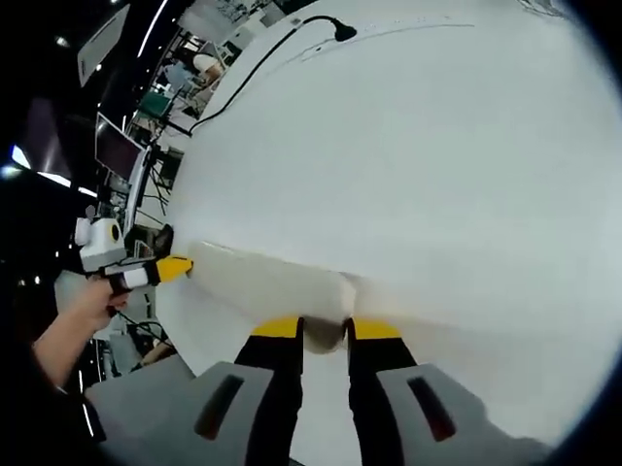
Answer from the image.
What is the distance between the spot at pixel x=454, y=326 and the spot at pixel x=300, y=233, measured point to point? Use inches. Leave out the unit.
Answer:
5.5
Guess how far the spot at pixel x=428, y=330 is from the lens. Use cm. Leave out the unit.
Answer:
10.6
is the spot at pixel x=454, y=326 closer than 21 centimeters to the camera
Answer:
yep
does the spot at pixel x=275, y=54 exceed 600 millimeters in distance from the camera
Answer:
nope
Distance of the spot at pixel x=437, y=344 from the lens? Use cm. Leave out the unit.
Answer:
10.0
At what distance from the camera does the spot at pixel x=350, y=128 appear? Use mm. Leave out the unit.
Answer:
175
